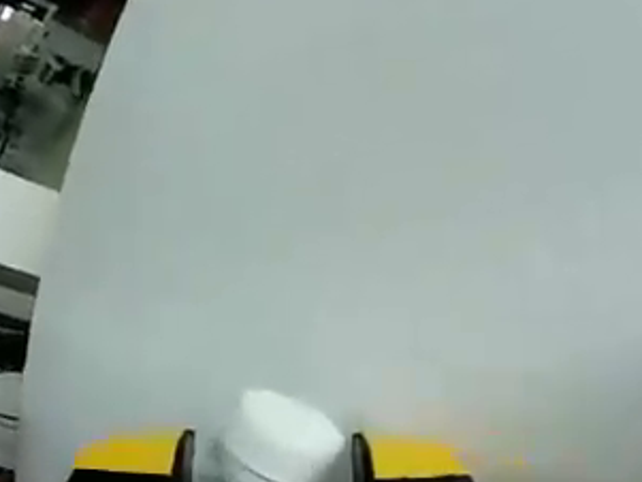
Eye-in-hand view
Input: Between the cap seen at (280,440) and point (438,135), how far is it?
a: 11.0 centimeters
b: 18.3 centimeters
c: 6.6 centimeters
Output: a: 11.0 centimeters
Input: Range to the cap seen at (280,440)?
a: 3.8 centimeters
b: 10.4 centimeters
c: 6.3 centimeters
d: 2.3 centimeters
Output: b: 10.4 centimeters
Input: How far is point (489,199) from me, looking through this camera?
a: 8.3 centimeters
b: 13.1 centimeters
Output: b: 13.1 centimeters
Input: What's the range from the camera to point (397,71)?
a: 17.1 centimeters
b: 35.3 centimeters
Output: a: 17.1 centimeters
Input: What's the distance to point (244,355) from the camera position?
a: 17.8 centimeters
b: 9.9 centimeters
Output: a: 17.8 centimeters
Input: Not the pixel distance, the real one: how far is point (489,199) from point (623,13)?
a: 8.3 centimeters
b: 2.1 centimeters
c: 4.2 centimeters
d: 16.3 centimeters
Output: a: 8.3 centimeters
